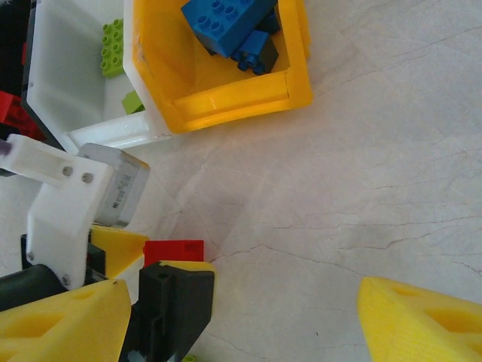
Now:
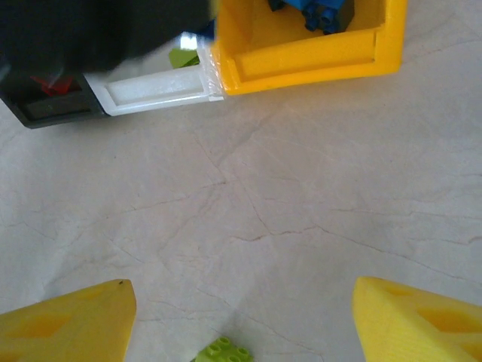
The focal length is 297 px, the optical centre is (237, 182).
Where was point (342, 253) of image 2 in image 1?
[285, 266]
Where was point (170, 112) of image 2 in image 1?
[130, 151]
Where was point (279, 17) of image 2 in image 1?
[218, 60]
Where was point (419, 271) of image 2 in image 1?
[349, 277]
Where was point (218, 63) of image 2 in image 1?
[161, 108]
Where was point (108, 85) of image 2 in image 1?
[69, 133]
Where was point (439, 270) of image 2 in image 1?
[366, 274]
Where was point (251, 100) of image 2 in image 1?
[199, 135]
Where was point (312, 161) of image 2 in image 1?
[254, 186]
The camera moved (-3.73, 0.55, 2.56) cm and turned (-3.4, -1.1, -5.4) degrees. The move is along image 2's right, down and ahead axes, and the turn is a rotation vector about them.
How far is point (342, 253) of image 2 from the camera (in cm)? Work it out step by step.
Match in image 1: (285, 266)
Lens distortion: small
Without the rotation = (285, 266) rotated by (3.4, 1.1, 5.4) degrees = (283, 252)
Shift in x = 283 - 342 = -59 px
Pixels from centre = 283 - 237 = 46 px
Depth = (focal length * move right - pixels from centre * move ahead) / shift = (297 * (-3.73) - 46 * 2.56) / (-59) = (-1107.81 - 117.76) / (-59) = -1225.57 / (-59) = 20.8 cm
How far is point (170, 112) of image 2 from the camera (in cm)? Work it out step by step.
Match in image 1: (130, 151)
Lens distortion: small
Without the rotation = (130, 151) rotated by (3.4, 1.1, 5.4) degrees = (140, 124)
Shift in x = 140 - 170 = -30 px
Pixels from centre = 140 - 237 = -97 px
Depth = (focal length * move right - pixels from centre * move ahead) / shift = (297 * (-3.73) - (-97) * 2.56) / (-30) = (-1107.81 - (-248.32)) / (-30) = -859.49 / (-30) = 28.6 cm
